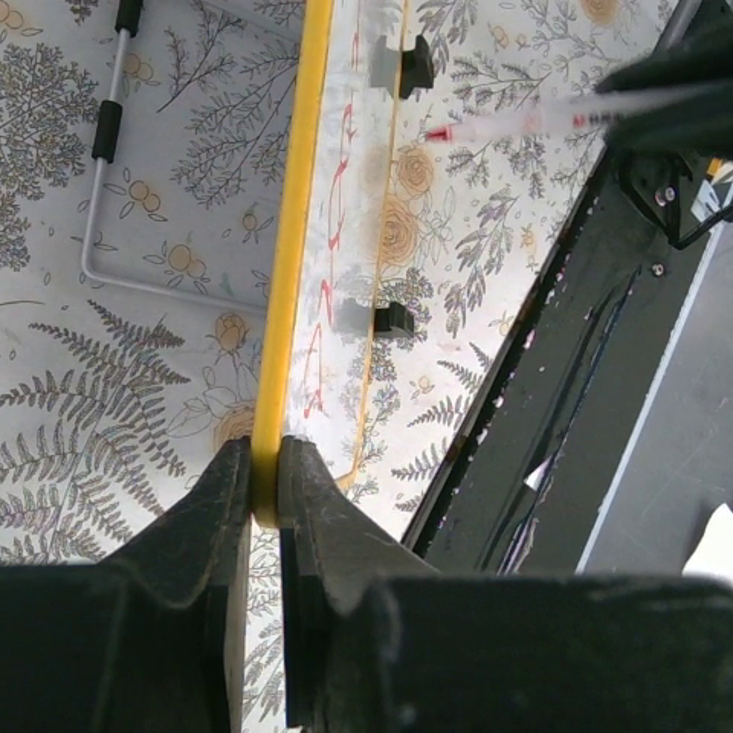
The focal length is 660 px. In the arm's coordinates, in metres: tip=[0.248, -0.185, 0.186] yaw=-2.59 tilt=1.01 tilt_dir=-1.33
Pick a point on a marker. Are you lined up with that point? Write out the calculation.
Marker: at (582, 113)
Where the gripper would land if lowered straight down: (112, 433)
Offset right in the image ≈ 0.105 m
Offset up in the image ≈ 0.102 m
Image right, in the arm's axes = (cos(yaw), sin(yaw)) = (cos(-2.59), sin(-2.59)) = (-0.852, -0.524)
Image up, in the arm's axes = (-sin(yaw), cos(yaw)) = (0.524, -0.852)
Move = offset right · image right + offset up · image up = 0.105 · (-0.852, -0.524) + 0.102 · (0.524, -0.852) = (-0.036, -0.142) m
Goal = tip + move = (0.248, -0.185) + (-0.036, -0.142) = (0.212, -0.327) m
Distance to move = √((-0.036)² + (-0.142)²) = 0.146 m
Lined up (within 0.02 m)? 0.146 ≥ 0.02, so no
